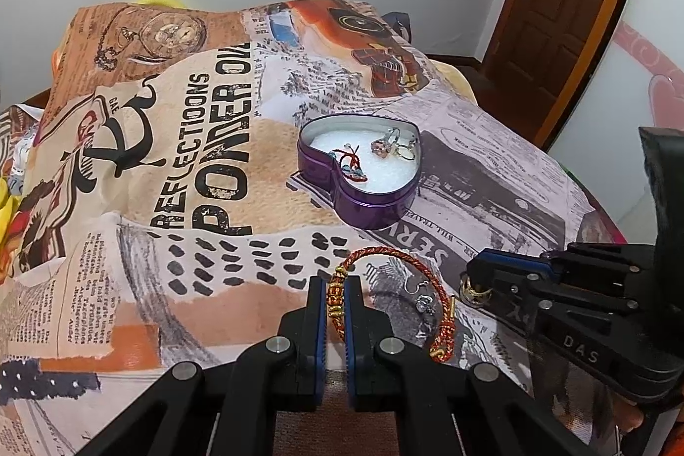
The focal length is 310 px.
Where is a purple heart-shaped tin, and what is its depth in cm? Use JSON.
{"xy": [361, 188], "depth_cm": 20.7}
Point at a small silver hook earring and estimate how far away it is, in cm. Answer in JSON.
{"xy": [418, 287], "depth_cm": 18.3}
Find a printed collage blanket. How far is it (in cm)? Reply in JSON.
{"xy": [177, 167], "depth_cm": 22.3}
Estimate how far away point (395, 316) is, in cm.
17.0
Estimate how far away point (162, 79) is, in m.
0.269
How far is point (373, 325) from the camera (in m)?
0.091
